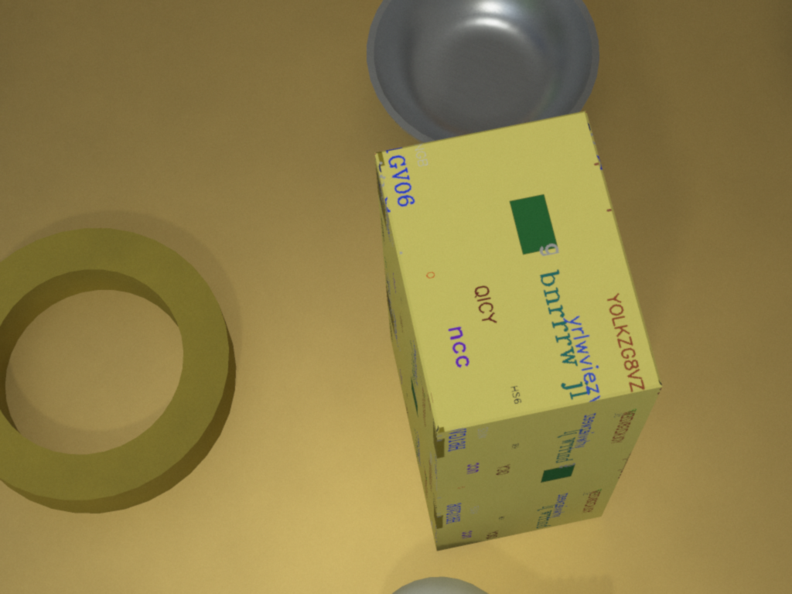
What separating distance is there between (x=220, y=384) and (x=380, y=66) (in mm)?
153

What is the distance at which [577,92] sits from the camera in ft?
2.160

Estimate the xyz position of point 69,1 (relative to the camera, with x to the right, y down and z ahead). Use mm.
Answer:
(-145, -131, 701)

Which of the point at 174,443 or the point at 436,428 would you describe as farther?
the point at 174,443

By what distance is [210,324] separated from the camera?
0.622m

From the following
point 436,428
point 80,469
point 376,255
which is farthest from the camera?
point 376,255

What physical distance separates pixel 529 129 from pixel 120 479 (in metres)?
0.226

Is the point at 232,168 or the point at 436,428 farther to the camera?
the point at 232,168

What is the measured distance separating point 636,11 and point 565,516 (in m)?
0.231

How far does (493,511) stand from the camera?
56.4 centimetres

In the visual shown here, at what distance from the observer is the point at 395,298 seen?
0.530 metres

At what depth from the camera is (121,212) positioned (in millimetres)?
666

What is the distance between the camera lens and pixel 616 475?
0.550m

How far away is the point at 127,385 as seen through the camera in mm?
640

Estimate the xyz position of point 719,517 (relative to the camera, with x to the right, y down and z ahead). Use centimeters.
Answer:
(12.6, 8.6, 61.5)

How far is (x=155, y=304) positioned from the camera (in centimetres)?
65.0

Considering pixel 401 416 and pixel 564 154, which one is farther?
pixel 401 416

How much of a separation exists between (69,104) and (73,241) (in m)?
0.079

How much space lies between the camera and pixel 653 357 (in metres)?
0.453

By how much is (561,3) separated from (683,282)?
0.130m

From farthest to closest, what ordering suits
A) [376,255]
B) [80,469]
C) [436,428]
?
1. [376,255]
2. [80,469]
3. [436,428]

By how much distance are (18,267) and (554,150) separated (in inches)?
10.04

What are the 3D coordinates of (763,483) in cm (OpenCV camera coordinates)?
(14.4, 7.3, 62.0)
